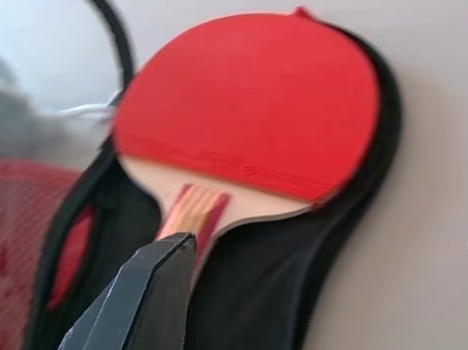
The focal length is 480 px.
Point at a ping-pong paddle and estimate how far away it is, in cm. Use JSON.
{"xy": [244, 125], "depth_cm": 28.1}
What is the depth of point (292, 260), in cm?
23.5
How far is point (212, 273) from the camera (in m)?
0.24
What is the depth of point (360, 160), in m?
0.26
